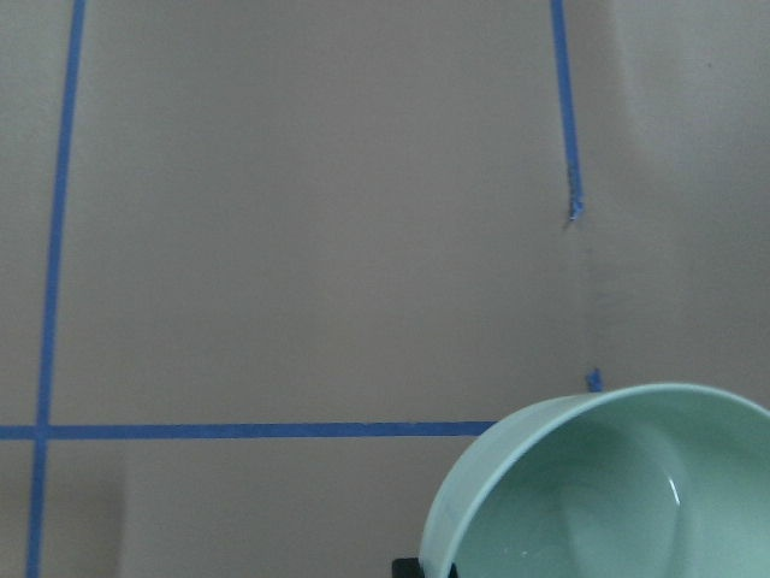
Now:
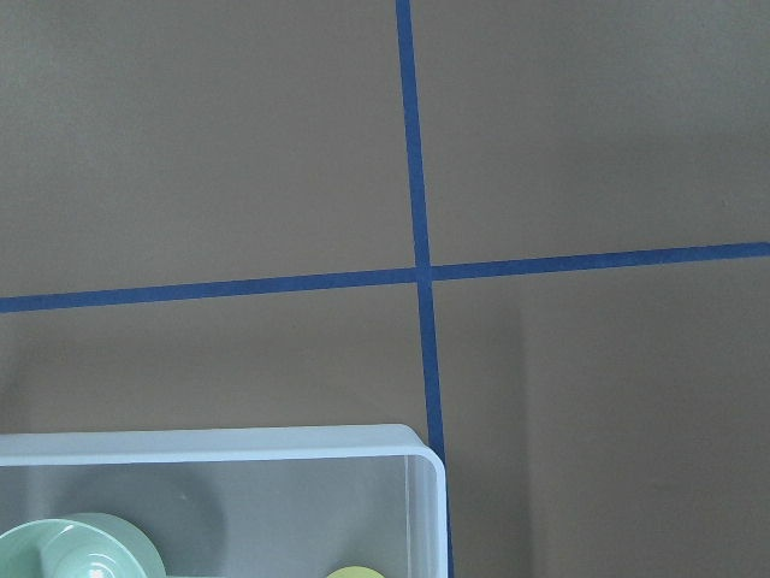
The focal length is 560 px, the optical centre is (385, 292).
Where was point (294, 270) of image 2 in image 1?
out of view
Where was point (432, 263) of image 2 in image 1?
[51, 423]
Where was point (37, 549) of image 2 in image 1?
out of view
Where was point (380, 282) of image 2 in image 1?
[2, 437]
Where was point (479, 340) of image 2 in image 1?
[81, 499]
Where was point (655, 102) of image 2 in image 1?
[270, 287]
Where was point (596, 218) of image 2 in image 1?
[204, 389]
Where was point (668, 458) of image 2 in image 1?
out of view
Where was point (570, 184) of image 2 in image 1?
[185, 357]
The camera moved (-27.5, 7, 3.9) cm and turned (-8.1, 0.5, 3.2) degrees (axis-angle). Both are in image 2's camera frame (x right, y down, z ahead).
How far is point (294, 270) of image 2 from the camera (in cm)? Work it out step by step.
Match in image 1: out of view, so can't triangulate
Estimated depth ~ 37.6 cm
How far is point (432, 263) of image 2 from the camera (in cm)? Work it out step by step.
Match in image 1: (51, 423)
Lens distortion: small
Without the rotation = (51, 423) rotated by (8.1, -0.5, -3.2) degrees = (58, 360)
Disparity in x = 58 - 432 = -374 px
Pixels from centre = 58 - 385 = -327 px
Depth = (focal length * move right - pixels from centre * move ahead) / disparity = (560 * (-27.5) - (-327) * 3.9) / (-374) = (-15400 - (-1275.3)) / (-374) = -14124.7 / (-374) = 37.8 cm
